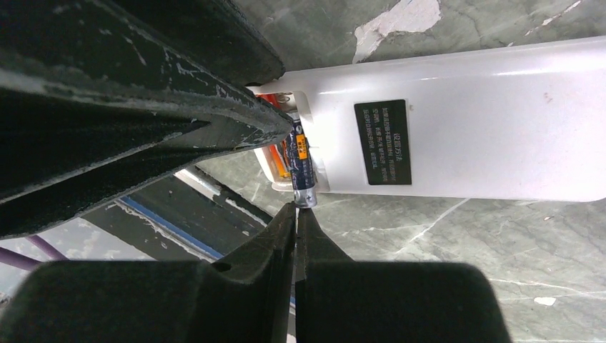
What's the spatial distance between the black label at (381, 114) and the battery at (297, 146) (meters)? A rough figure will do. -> 0.04 meters
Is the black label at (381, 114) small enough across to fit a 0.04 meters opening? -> yes
